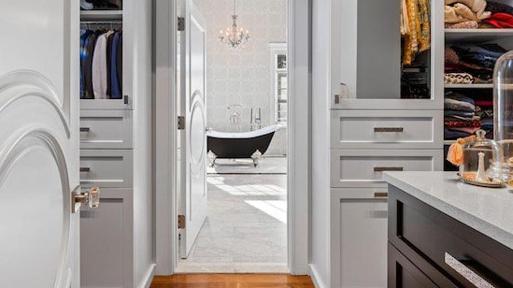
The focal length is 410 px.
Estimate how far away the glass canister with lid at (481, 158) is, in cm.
128.7
